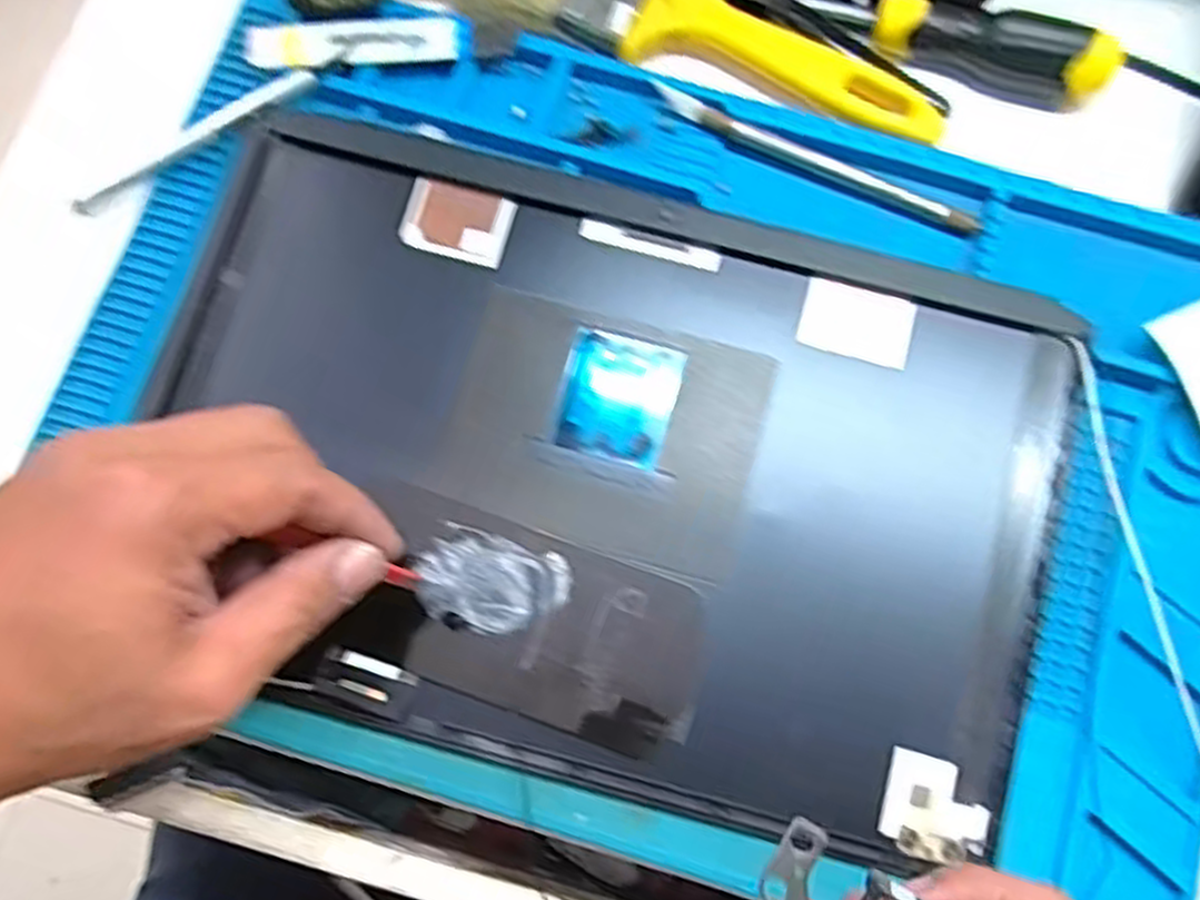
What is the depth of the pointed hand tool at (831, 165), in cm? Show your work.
Edge pixels: (658, 95), (979, 232)
Actual size parallel to the image plane ≈ 15.4 cm
Size in pixels = √((979 - 658)² + (232 - 95)²) = 349 px
Focal length ≈ 870 px
Distance = focal length · actual size / size in pixels = 870 · 15.4 / 349 = 38.4 cm
